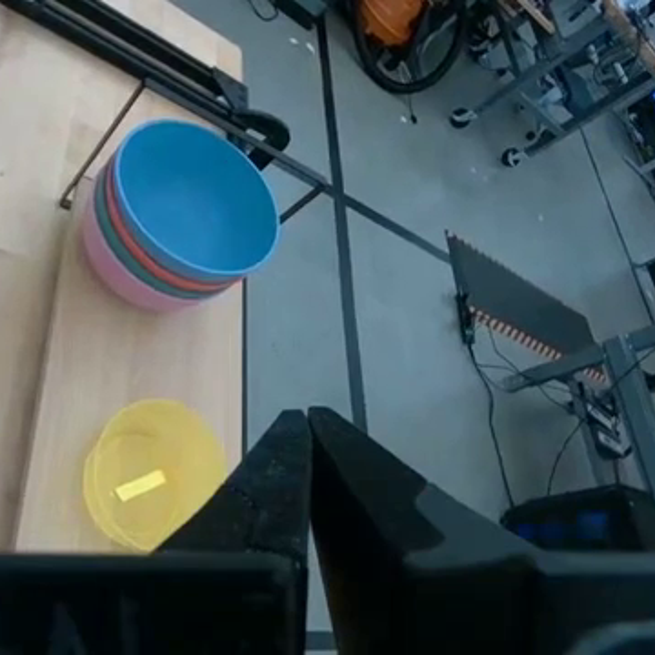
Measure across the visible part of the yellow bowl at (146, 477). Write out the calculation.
True size ≈ 11.2 cm
Opposite edges: (96, 523), (199, 420)
Size in the image = √((199 - 96)² + (523 - 420)²) = 146 px
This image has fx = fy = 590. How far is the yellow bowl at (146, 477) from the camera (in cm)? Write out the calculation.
Distance = focal length · true size / size in the image = 590 · 11.2 / 146 = 45.3 cm
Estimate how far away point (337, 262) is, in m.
2.316
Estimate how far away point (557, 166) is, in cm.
449.1
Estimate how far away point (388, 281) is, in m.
2.478
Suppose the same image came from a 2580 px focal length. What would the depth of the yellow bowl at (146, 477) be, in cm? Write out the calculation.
Distance = focal length · true size / size in the image = 2580 · 11.2 / 146 = 197.9 cm
